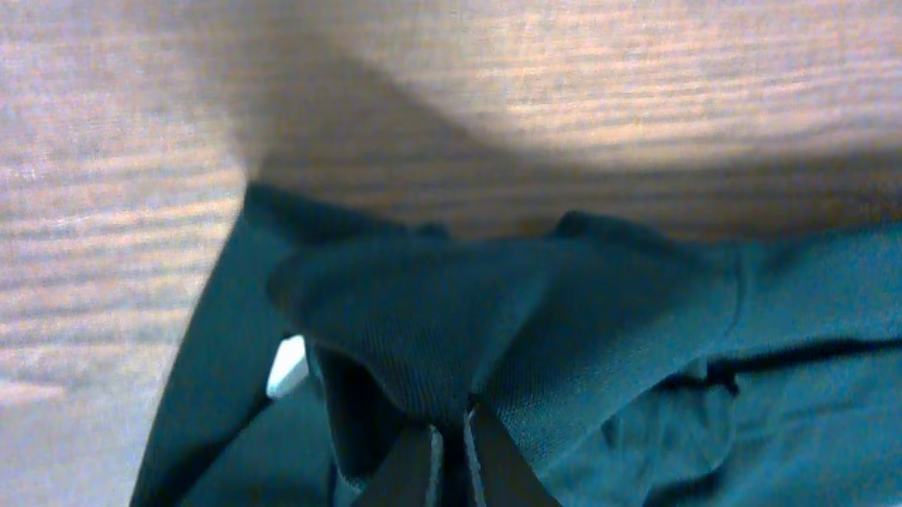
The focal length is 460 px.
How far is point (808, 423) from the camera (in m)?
0.258
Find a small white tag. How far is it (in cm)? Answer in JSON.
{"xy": [289, 371], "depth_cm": 20.1}
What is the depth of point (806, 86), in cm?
26.1
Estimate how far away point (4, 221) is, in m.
0.181
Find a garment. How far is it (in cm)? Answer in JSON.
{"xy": [763, 392], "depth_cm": 24.8}
